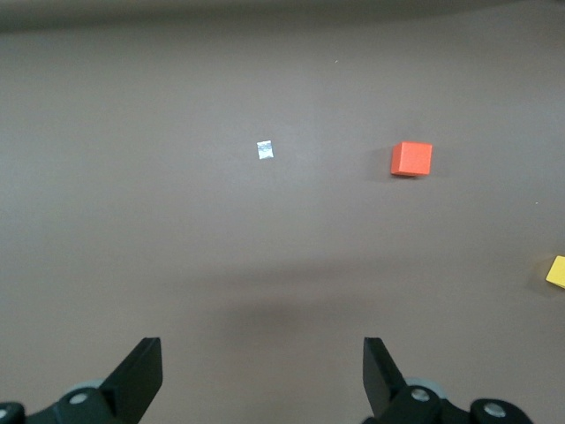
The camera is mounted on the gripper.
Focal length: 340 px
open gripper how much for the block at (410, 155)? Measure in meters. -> approx. 0.061 m
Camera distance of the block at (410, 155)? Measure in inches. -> approx. 21.5 in
